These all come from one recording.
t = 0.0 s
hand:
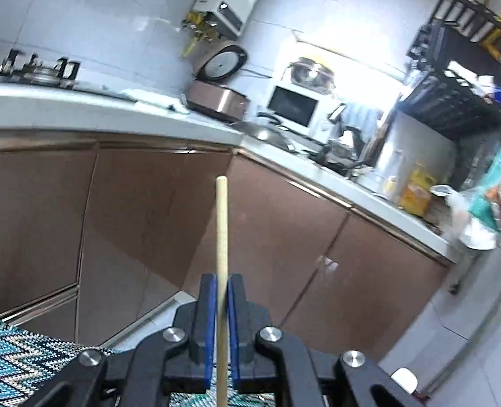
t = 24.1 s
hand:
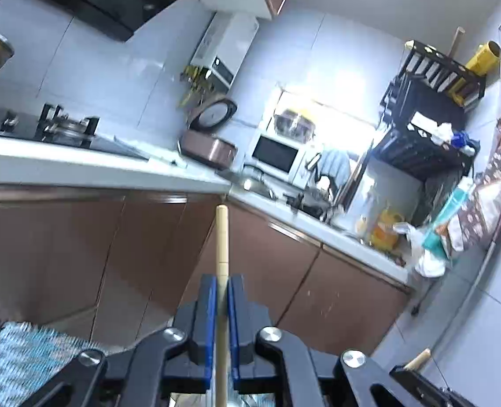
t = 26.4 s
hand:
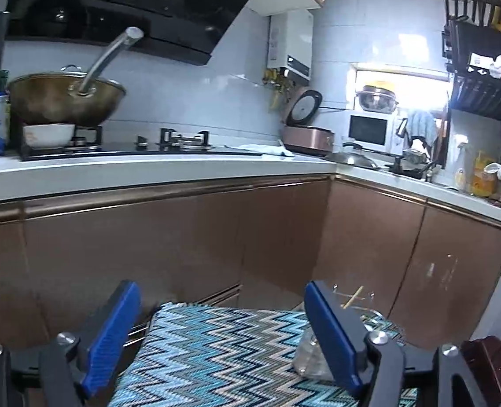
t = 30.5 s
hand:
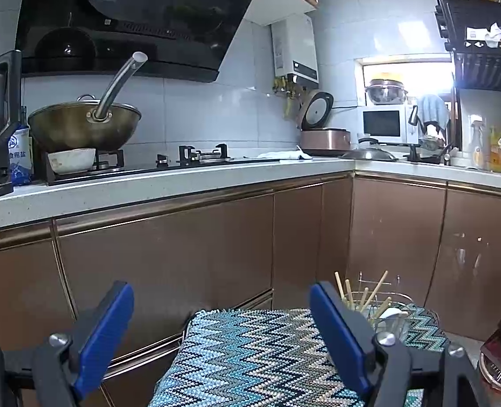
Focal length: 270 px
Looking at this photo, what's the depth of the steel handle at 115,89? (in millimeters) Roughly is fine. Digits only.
440
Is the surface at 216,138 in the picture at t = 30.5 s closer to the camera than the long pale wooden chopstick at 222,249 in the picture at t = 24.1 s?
no
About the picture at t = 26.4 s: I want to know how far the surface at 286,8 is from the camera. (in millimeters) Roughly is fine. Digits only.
1223
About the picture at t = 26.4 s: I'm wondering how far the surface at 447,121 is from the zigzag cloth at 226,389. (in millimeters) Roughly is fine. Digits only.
1655
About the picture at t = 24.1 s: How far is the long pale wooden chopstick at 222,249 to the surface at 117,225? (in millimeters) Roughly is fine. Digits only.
525
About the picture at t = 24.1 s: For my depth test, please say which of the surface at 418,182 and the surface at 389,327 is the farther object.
surface at 418,182
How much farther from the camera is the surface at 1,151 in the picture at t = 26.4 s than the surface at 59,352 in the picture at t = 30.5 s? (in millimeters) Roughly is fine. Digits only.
353
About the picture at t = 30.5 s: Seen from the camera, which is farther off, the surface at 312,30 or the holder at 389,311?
surface at 312,30
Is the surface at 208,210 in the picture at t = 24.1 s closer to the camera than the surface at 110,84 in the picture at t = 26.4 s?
no
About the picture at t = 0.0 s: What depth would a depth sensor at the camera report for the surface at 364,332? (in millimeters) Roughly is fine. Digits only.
883
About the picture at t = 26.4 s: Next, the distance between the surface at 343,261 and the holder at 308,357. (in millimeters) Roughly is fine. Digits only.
864
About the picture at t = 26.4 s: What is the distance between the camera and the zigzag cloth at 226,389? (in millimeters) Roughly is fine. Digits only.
376
